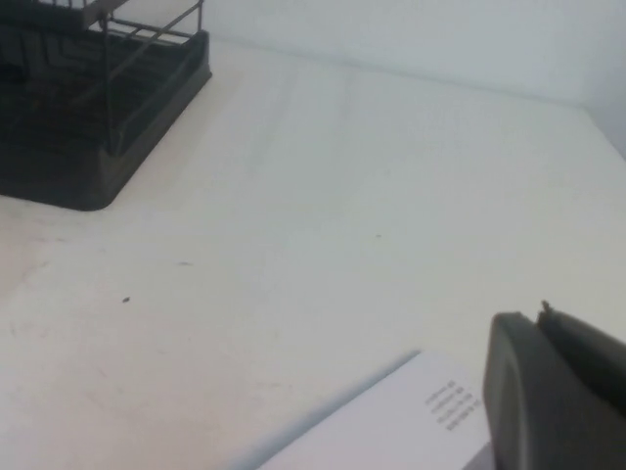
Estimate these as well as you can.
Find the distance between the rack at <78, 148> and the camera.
about 39.5 cm
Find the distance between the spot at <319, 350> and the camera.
about 33.3 cm
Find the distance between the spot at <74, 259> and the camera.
about 36.7 cm
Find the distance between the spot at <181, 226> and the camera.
about 41.4 cm
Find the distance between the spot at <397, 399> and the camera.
about 30.3 cm
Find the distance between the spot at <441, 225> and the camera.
about 46.8 cm
